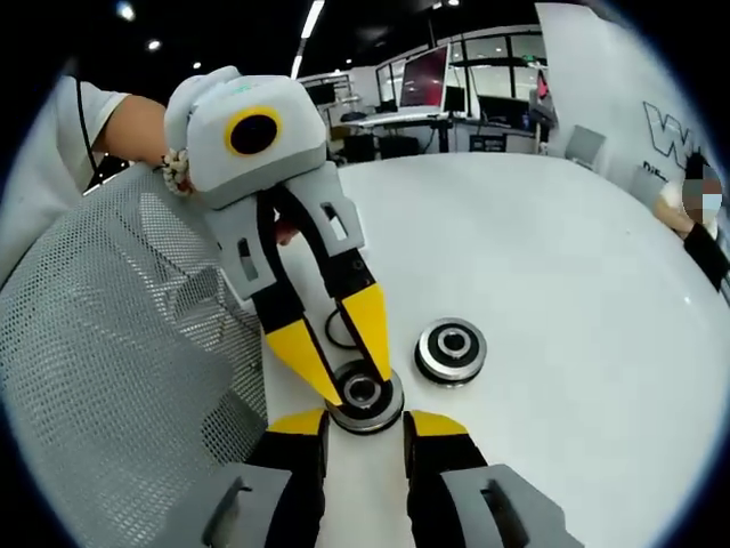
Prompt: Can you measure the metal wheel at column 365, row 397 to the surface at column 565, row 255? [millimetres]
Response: 267 mm

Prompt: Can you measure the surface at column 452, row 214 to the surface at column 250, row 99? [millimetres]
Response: 271 mm

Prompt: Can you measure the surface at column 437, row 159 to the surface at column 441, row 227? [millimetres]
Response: 376 mm

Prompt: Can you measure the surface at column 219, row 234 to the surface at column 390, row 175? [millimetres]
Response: 405 mm

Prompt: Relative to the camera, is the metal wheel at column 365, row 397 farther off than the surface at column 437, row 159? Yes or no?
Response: no

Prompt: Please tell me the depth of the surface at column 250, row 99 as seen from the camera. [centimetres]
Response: 8 cm

